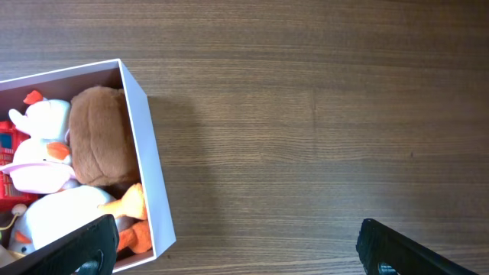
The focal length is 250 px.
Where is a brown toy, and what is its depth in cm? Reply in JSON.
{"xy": [101, 132], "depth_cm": 23.3}
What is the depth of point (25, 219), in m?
0.235
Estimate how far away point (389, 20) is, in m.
0.391
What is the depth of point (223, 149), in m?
0.320
